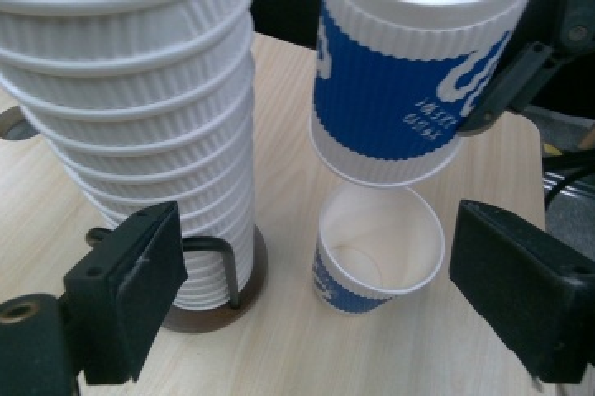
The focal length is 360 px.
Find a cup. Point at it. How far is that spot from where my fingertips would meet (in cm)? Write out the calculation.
Where the fingertips would meet: pixel (313, 221), depth ≈ 11.4 cm
Cup: pixel (380, 243), depth ≈ 28.8 cm
Ahead = object depth - fingertip depth = 28.8 - 11.4 = 17.4 cm
Right of the fingertips ≈ 6.9 cm
Down from the fingertips ≈ 2.9 cm
Straight-line distance = √(ahead² + right² + down²) = √(17.4² + 6.9² + 2.9²) = 18.9 cm
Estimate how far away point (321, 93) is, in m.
0.146
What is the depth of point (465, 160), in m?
0.383
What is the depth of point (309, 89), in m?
0.419
